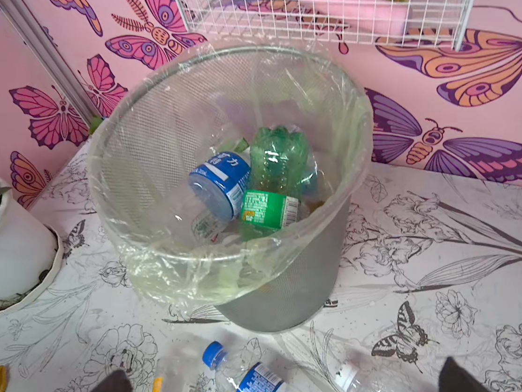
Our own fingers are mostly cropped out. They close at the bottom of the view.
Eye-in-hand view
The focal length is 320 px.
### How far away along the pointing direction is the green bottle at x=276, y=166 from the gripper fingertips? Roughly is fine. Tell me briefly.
Approx. 234 mm.

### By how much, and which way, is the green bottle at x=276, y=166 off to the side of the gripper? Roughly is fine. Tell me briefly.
About 10 mm to the left.

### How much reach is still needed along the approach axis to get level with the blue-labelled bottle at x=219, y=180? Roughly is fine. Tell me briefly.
Looks like 235 mm.

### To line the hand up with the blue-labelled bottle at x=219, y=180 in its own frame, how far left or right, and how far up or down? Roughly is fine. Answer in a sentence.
Move the gripper 68 mm to the left and 32 mm down.

